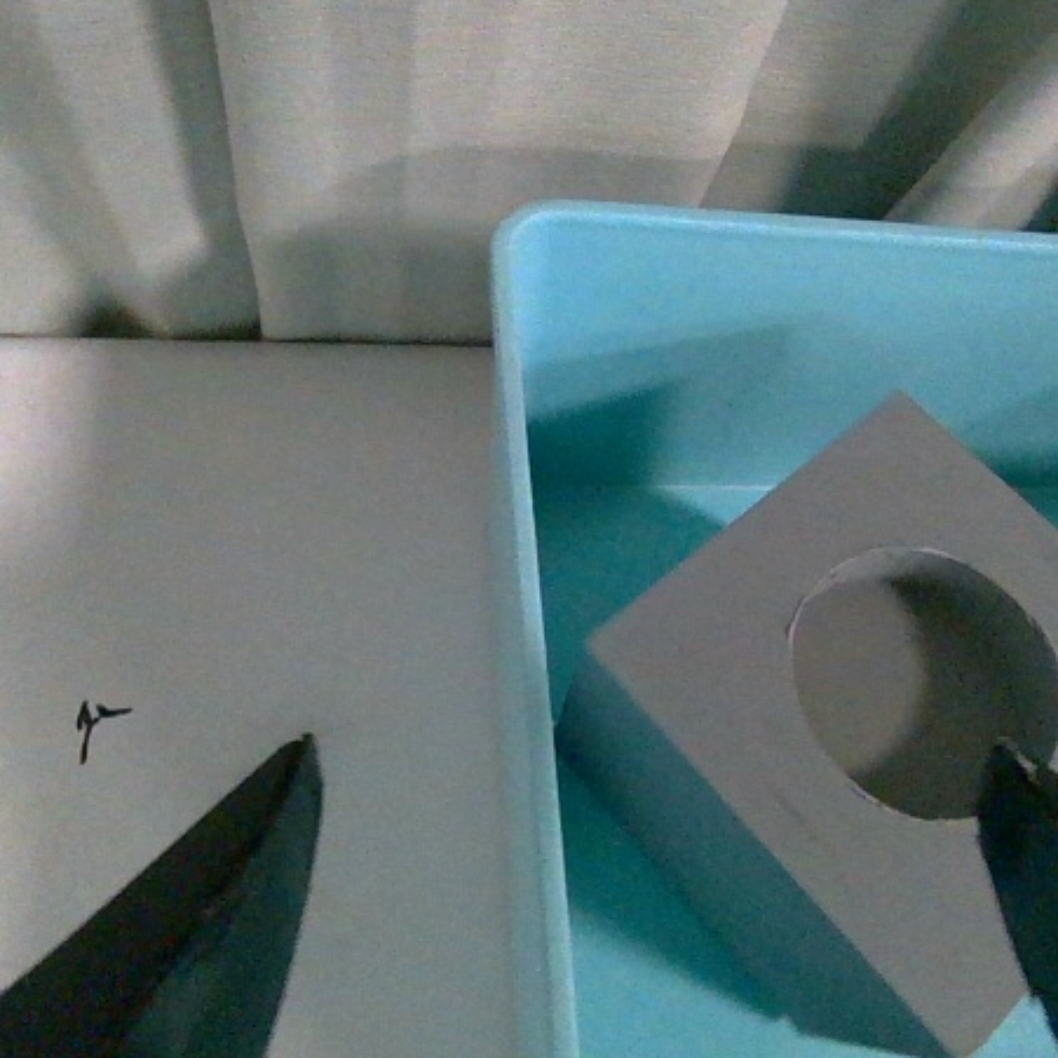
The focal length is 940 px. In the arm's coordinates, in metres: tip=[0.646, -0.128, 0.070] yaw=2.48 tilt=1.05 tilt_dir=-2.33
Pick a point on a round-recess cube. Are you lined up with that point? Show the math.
Round-recess cube: at (925, 749)
Going straight down, the gripper lands at: (559, 831)
Gap right in the image ≈ 0.072 m
Gap up in the image ≈ 0.023 m
Image right, in the arm's axes = (cos(yaw), sin(yaw)) = (cos(2.48), sin(2.48)) = (-0.789, 0.614)
Image up, in the arm's axes = (-sin(yaw), cos(yaw)) = (-0.614, -0.789)
Move = gap right × image right + gap up × image up = 0.072 × (-0.789, 0.614) + 0.023 × (-0.614, -0.789) = (-0.071, 0.026) m
New position = tip + move = (0.646, -0.128) + (-0.071, 0.026) = (0.575, -0.102) m
Distance to move = √((-0.071)² + 0.026²) = 0.076 m
Lined up (within 0.02 m)? 0.076 ≥ 0.02, so no
